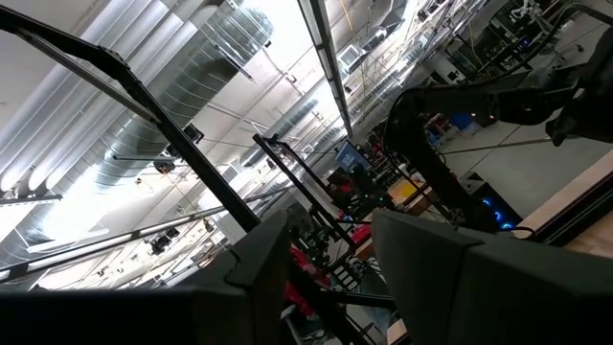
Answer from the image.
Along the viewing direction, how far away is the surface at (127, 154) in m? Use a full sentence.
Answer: The photo places the surface at (127, 154) at a depth of 2.72 meters.
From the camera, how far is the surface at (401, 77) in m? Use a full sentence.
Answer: The surface at (401, 77) lies at roughly 5.45 meters from the camera.
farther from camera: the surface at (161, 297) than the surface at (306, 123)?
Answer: no
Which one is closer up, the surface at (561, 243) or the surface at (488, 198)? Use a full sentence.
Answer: For the surface at (561, 243) versus the surface at (488, 198), closer to the camera is the surface at (561, 243).
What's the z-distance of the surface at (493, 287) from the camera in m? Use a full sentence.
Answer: The estimated depth of the surface at (493, 287) from the camera is 0.05 meters.
